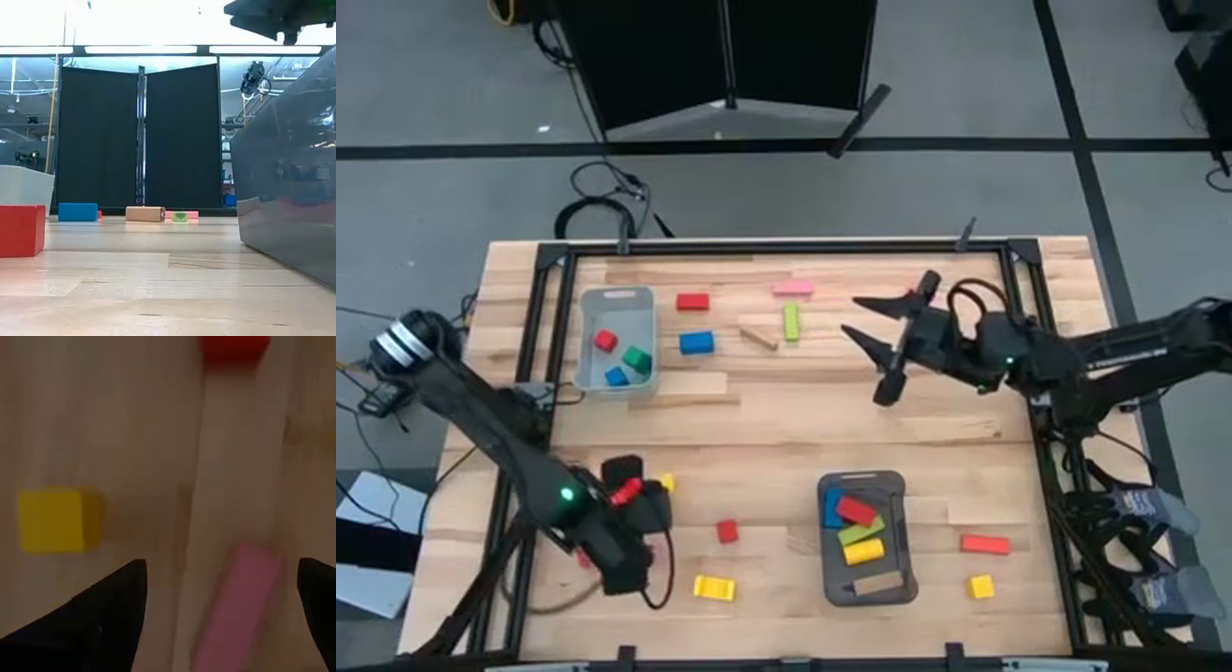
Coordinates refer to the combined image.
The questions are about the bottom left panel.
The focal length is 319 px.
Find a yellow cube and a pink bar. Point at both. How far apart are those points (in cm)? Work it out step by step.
Yellow cube: pixel (55, 520), depth ≈ 15.3 cm
Pink bar: pixel (233, 606), depth ≈ 17.5 cm
Difference in the image plane ≈ 10.1 cm
Depth difference = 17.5 - 15.3 = 2.2 cm
Straight-line distance = sqrt(difference in the image plane^2 + depth difference^2) = sqrt(10.1^2 + 2.2^2) = 10.3 cm
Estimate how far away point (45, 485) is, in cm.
18.1
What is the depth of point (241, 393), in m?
0.179
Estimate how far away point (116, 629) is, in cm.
7.6
